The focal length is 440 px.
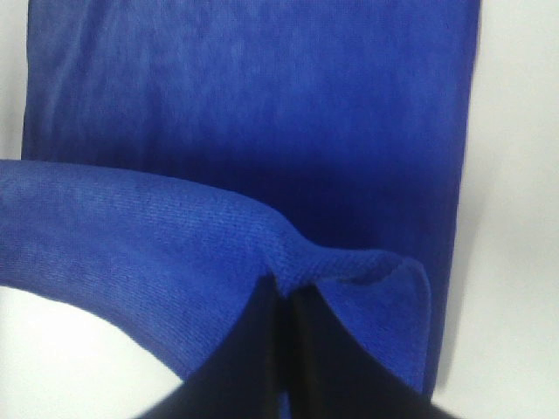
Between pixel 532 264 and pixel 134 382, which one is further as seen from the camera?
pixel 134 382

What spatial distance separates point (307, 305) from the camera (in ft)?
0.32

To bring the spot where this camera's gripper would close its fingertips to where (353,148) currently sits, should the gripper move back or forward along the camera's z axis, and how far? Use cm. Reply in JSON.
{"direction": "forward", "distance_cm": 10.1}

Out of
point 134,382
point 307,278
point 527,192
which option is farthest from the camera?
point 134,382

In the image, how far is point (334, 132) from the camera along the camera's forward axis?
22.5cm

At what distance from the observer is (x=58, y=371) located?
0.33 meters

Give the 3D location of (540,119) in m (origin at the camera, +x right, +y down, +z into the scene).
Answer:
(0.111, -0.032, 0.189)

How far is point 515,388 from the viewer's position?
195 mm

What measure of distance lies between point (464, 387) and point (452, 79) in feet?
0.47

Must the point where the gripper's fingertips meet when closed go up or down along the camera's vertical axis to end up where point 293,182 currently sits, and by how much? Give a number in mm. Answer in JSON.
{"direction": "up", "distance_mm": 38}

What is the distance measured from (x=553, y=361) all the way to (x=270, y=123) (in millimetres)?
173

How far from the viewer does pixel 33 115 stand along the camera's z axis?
1.074ft

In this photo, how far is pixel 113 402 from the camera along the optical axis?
0.30 m

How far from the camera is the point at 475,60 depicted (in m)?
0.20

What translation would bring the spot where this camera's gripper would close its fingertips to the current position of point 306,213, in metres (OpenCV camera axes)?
(0.014, -0.021, 0.113)

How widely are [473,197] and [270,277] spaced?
0.422 ft

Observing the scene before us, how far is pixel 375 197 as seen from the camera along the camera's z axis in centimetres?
21.8

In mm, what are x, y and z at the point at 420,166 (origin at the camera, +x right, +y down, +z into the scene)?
(67, -13, 209)

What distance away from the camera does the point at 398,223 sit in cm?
21.3

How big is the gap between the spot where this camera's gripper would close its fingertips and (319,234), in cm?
11.1

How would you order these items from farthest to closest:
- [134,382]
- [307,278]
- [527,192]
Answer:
[134,382]
[527,192]
[307,278]

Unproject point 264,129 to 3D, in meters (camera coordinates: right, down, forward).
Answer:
(-0.009, -0.036, 0.242)

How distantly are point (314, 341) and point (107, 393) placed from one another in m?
0.28

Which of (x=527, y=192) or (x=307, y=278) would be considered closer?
(x=307, y=278)

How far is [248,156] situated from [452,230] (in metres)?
0.11

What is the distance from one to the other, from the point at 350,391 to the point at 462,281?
159 millimetres
